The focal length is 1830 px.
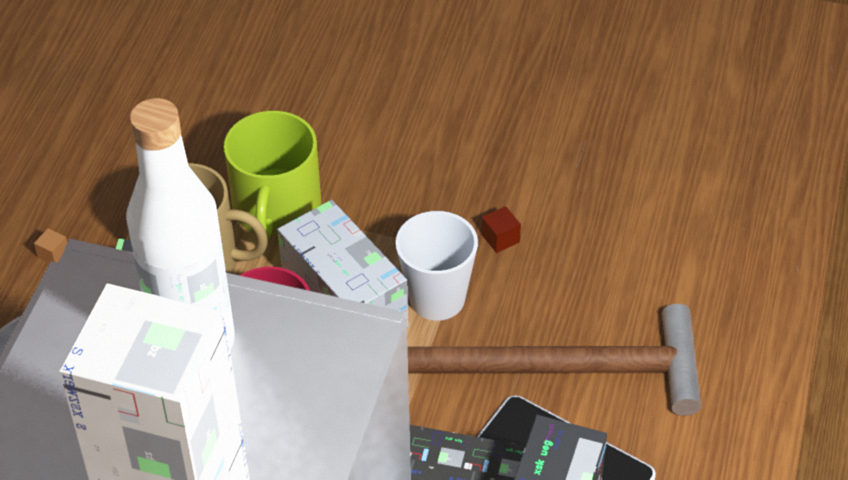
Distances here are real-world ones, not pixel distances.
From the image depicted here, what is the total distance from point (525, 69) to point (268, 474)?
2.709 feet

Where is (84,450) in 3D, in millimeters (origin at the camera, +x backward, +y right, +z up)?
(-1132, -211, -131)

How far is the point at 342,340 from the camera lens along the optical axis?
4.352 feet

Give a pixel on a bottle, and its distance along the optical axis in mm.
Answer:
(174, 218), 1195 mm

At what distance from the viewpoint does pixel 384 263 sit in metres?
1.70

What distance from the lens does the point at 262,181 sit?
69.26 inches

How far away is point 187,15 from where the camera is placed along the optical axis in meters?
2.03

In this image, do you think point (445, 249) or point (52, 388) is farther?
point (445, 249)

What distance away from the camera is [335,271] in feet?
5.56

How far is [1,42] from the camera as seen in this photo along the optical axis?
2006mm

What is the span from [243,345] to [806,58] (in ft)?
2.93

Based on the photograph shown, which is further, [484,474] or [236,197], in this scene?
[236,197]

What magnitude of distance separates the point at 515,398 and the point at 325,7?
0.57 m

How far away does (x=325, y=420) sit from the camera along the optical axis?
1.28m

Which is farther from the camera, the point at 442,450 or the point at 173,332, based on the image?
the point at 442,450

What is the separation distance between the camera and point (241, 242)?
1816 millimetres

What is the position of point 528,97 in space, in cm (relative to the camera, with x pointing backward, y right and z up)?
(-194.3, 11.1, 15.2)

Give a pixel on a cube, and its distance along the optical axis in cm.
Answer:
(501,229), 178.7 cm
